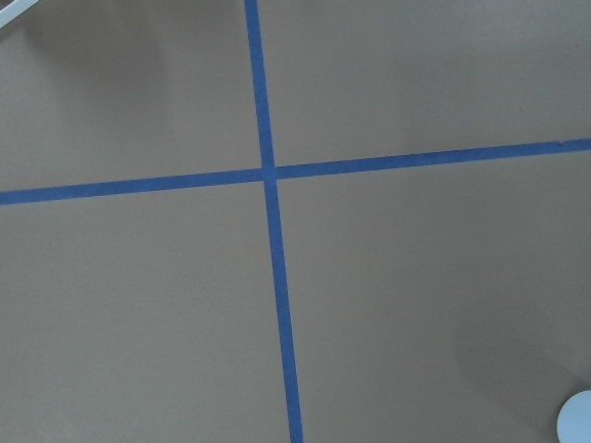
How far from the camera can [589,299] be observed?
0.382 metres

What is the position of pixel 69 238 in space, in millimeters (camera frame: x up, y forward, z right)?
(-13, 357, -170)

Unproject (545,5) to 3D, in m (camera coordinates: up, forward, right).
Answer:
(0.175, 0.386, 0.203)

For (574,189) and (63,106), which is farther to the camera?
(574,189)

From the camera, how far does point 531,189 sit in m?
0.381

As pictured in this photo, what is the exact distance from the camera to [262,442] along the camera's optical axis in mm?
363

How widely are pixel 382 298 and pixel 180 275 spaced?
15.7 cm

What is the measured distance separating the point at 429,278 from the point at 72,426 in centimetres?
29.5

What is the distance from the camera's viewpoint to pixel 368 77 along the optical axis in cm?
37.5

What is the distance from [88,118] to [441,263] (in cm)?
29.5

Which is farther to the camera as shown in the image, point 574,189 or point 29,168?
point 574,189

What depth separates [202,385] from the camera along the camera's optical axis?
0.361 meters

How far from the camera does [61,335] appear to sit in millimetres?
355

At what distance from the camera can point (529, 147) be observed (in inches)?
15.05

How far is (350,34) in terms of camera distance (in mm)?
375

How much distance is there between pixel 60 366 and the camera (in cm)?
35.5

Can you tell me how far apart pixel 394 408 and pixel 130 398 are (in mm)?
203

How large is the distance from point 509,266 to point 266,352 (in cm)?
20.3

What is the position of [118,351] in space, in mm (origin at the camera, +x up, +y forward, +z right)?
(-99, 357, -134)

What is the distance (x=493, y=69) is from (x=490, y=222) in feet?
0.399

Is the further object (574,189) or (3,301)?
(574,189)
